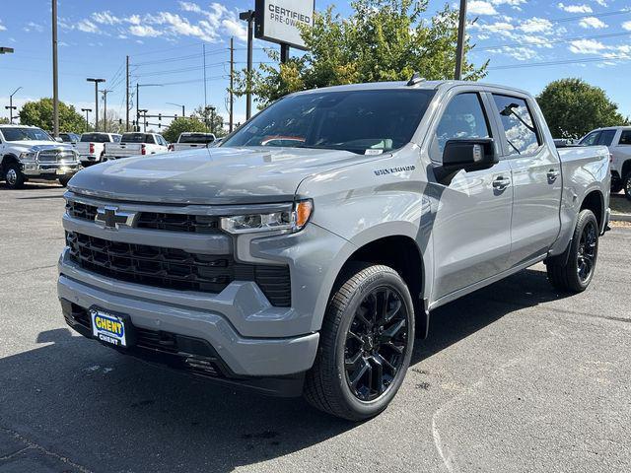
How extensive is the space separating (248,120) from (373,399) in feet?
8.36

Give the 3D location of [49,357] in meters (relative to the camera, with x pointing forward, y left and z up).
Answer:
(4.17, 1.88, -0.86)

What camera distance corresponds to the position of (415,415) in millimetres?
3344

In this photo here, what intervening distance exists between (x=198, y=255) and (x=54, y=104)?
25.8m

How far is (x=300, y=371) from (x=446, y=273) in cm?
139

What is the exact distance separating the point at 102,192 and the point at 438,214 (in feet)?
6.40

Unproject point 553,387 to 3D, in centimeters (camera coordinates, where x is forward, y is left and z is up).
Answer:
(374, -151, -96)

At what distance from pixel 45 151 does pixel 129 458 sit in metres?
17.6

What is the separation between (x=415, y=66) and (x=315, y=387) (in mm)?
13777

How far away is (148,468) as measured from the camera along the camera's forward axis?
276cm

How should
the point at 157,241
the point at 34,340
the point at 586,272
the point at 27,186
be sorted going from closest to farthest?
the point at 157,241 → the point at 34,340 → the point at 586,272 → the point at 27,186

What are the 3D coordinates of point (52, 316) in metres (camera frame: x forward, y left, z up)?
(5.09, 2.27, -0.69)

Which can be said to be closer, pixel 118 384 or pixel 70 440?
pixel 70 440

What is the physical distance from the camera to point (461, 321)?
514 centimetres

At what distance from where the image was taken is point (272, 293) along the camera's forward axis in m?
2.72

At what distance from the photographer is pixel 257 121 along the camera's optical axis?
4.64 m

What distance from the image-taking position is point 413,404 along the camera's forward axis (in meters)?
3.48

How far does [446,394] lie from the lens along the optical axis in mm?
3617

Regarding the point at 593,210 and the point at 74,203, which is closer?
the point at 74,203

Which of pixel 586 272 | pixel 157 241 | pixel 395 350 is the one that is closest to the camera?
pixel 157 241

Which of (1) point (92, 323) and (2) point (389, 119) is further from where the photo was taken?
(2) point (389, 119)

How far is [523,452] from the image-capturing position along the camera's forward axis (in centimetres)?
294

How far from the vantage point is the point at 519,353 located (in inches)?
172
